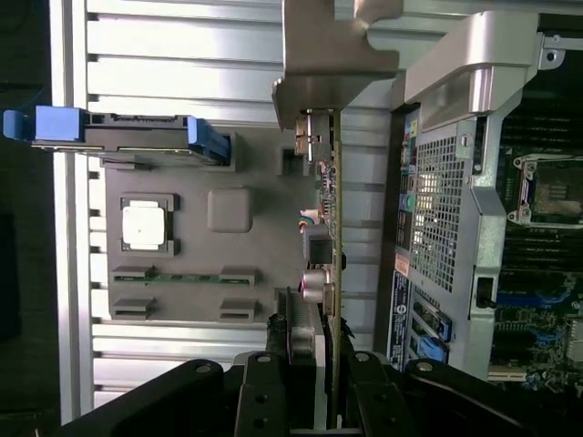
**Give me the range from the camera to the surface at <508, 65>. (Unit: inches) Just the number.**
8.3

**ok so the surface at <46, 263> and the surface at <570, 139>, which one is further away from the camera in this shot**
surface at <46, 263>

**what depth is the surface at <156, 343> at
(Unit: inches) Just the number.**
15.7

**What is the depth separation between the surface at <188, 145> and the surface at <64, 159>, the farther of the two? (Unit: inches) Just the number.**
5.9

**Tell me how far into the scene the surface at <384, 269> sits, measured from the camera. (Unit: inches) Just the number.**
14.9

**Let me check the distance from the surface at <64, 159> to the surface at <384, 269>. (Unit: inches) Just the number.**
14.1

